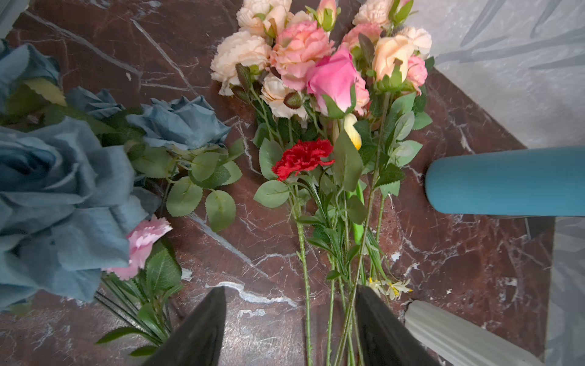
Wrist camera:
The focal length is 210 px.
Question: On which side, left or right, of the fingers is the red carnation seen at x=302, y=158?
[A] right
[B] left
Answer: [A]

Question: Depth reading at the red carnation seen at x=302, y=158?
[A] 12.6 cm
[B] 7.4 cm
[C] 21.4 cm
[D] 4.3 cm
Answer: [C]

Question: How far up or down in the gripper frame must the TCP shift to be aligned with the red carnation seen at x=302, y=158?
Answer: up: 1.2 cm

